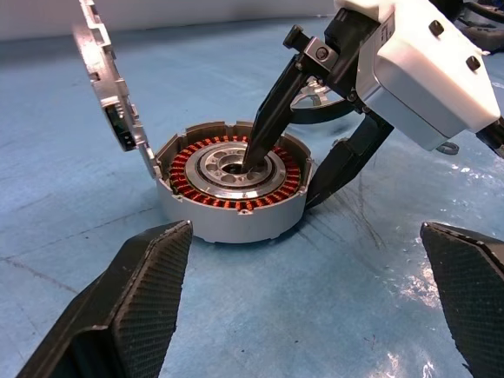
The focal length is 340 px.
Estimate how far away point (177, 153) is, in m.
0.214
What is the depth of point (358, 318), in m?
0.156
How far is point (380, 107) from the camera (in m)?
0.123
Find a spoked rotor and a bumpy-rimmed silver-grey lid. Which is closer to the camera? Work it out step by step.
Spoked rotor: at (215, 169), depth ≈ 19.9 cm
Bumpy-rimmed silver-grey lid: at (105, 86), depth ≈ 12.9 cm
Depths: 12.9 < 19.9
Answer: bumpy-rimmed silver-grey lid
